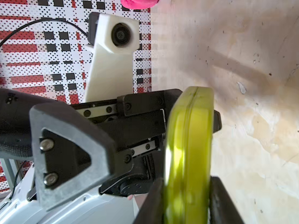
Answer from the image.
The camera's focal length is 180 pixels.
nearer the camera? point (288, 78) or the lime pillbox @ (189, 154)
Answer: Of point (288, 78) and the lime pillbox @ (189, 154), the camera is closer to the lime pillbox @ (189, 154).
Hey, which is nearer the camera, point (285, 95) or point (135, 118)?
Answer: Between point (285, 95) and point (135, 118), the one closer to the camera is point (285, 95).
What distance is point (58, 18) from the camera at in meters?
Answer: From where the picture was taken, point (58, 18) is about 0.519 m away.
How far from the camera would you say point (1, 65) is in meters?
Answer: In camera coordinates, point (1, 65) has a depth of 0.537 m.
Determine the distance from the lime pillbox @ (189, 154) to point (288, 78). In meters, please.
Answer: Going straight from the lime pillbox @ (189, 154) to point (288, 78) covers 0.119 m.
